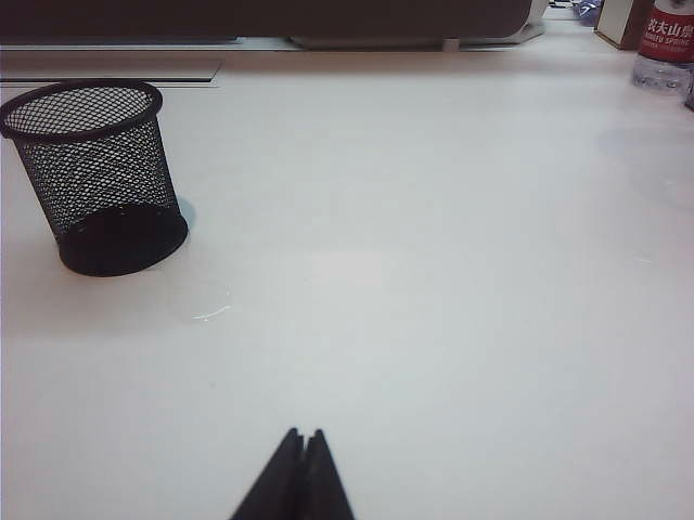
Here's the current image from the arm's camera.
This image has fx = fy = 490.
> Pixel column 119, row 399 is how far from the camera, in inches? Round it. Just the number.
9
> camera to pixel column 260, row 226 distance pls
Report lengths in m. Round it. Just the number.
0.36
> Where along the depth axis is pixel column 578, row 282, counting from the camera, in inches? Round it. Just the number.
12
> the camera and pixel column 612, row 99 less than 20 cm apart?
no
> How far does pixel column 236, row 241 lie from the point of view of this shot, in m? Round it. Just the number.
0.34
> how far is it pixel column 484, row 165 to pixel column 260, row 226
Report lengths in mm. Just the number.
211
